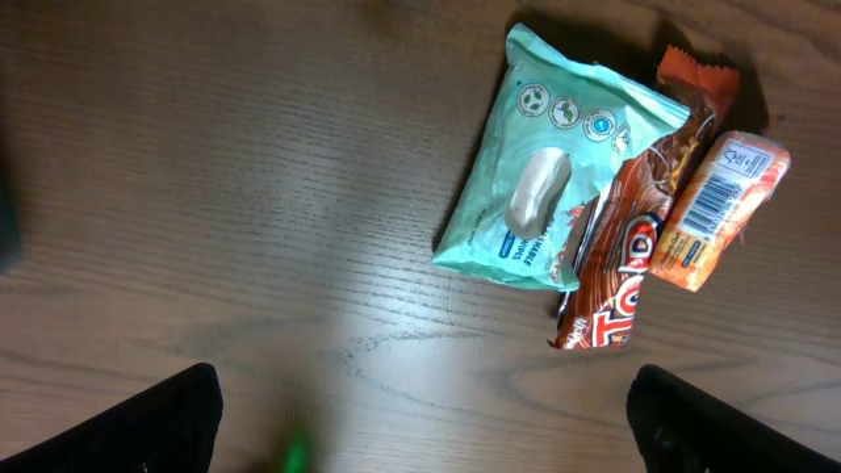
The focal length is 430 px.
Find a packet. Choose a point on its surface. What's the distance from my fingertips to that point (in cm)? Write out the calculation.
Where the fingertips would meet: at (418, 388), depth ≈ 9.5 cm
Packet: at (576, 118), depth ≈ 17.8 cm
Ahead = object depth − fingertip depth = 17.8 − 9.5 = 8.3 cm
Right of the fingertips ≈ 6.5 cm
Down from the fingertips ≈ -8.3 cm
Distance = √(ahead² + right² + down²) = √(8.3² + 6.5² + (-8.3)²) = 13.4 cm
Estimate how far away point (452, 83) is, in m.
0.20
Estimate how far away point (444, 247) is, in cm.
23.0
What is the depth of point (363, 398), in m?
0.31
